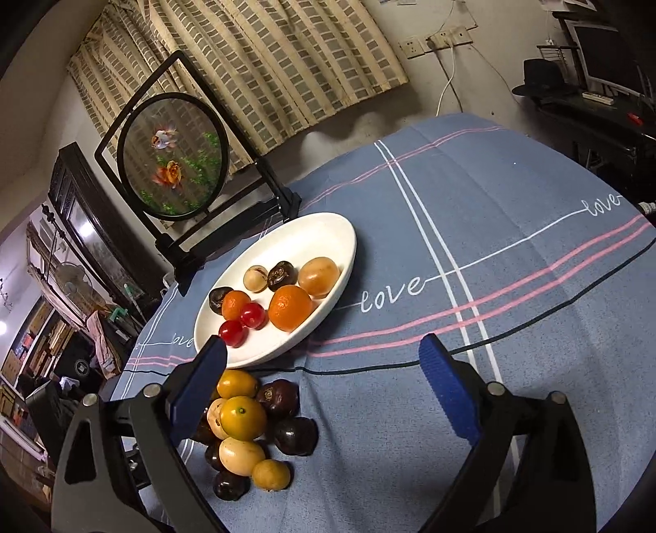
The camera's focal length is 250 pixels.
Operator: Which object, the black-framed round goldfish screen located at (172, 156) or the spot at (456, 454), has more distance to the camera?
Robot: the black-framed round goldfish screen located at (172, 156)
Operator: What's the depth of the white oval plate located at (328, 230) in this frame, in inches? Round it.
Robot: about 13 inches
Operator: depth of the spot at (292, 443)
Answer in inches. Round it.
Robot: about 6 inches
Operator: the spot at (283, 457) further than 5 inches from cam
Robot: yes
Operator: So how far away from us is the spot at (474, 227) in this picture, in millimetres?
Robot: about 212 millimetres
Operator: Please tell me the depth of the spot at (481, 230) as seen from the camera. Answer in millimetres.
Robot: about 205 millimetres
